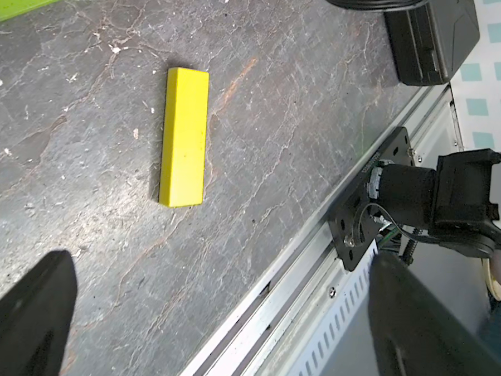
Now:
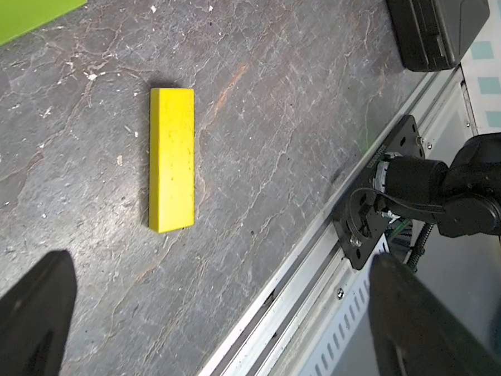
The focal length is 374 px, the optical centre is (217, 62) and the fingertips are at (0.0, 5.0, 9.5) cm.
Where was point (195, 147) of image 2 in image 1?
[206, 129]
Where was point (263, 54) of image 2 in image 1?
[271, 50]
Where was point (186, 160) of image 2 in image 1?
[198, 140]
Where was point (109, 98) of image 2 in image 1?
[130, 72]
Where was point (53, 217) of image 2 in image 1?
[72, 180]
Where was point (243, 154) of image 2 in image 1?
[248, 143]
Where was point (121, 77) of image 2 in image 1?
[142, 54]
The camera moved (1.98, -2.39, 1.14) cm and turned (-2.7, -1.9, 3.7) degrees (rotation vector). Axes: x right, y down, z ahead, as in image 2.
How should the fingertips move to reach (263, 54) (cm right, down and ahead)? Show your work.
Same point in image 1: (271, 50)
Lens distortion: small
Corrected for the turn = (271, 50) rotated by (2.7, 1.9, -3.7) degrees = (282, 28)
Parallax in y = 28 - 54 = -26 px
Pixels from centre = 28 - 62 = -34 px
Depth = (focal length * move down - pixels from centre * move ahead) / parallax = (374 * (-2.39) - (-34) * 1.14) / (-26) = (-893.86 - (-38.76)) / (-26) = -855.1 / (-26) = 32.9 cm
Right of the camera = (x - centre x) * depth / focal length = (263 - 217) * 32.9 / 374 = 4.0 cm
Down from the camera = (y - centre y) * depth / focal length = (54 - 62) * 32.9 / 374 = -0.7 cm
From the fingertips = (right, down, depth) - fingertips = (4.0, -0.7, 32.9) - (0.0, 5.0, 9.5) = (4.0, -5.7, 23.4) cm
Between the fingers? no
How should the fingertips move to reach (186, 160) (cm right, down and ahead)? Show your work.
Same point in image 1: (198, 140)
Lens distortion: small
Corrected for the turn = (198, 140) rotated by (2.7, 1.9, -3.7) degrees = (215, 122)
Parallax in y = 122 - 160 = -38 px
Pixels from centre = 122 - 62 = 60 px
Depth = (focal length * move down - pixels from centre * move ahead) / parallax = (374 * (-2.39) - 60 * 1.14) / (-38) = (-893.86 - 68.4) / (-38) = -962.26 / (-38) = 25.3 cm
Right of the camera: about -2.1 cm
Down from the camera: about 6.2 cm
From the fingertips = (right, down, depth) - fingertips = (-2.1, 6.2, 25.3) - (0.0, 5.0, 9.5) = (-2.1, 1.2, 15.8) cm
Between the fingers? no
